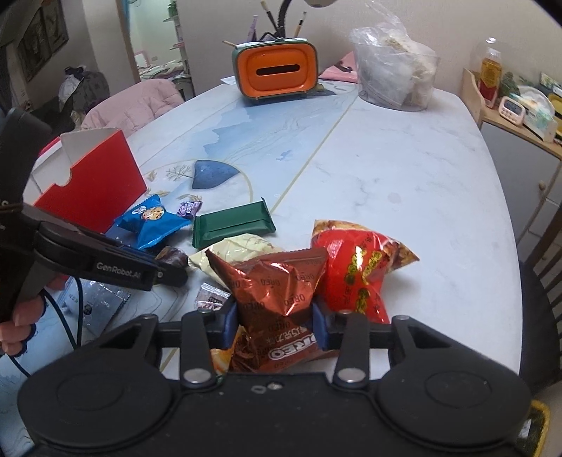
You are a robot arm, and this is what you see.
From the viewpoint of this photo, the spot at pixel (348, 24) is 67.6 cm away.
Taking depth into account, the spot at pixel (142, 266) and the spot at pixel (259, 96) are 50.5 cm apart.
Of the spot at pixel (485, 176) and the spot at pixel (257, 103), the one in front from the camera's view is the spot at pixel (485, 176).
